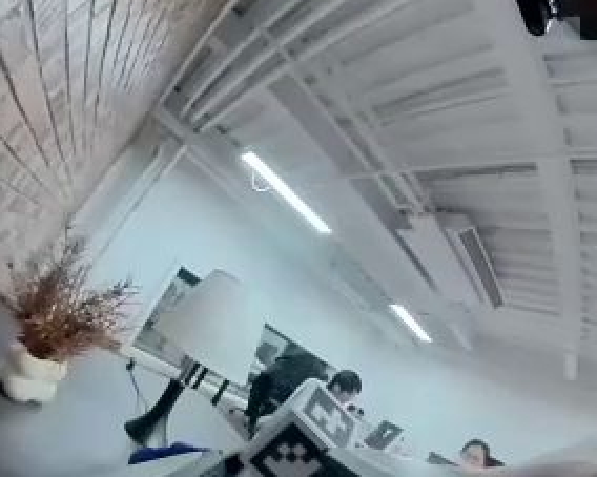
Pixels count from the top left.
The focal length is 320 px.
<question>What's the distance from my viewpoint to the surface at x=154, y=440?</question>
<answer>49.6 cm</answer>
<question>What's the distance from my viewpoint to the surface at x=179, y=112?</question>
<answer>317.3 cm</answer>
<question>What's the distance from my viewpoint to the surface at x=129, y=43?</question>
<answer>74.4 cm</answer>
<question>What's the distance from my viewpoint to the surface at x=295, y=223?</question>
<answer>403.4 cm</answer>
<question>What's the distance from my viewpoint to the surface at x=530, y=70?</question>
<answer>147.2 cm</answer>
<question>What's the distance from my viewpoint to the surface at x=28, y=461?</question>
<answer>25.1 cm</answer>
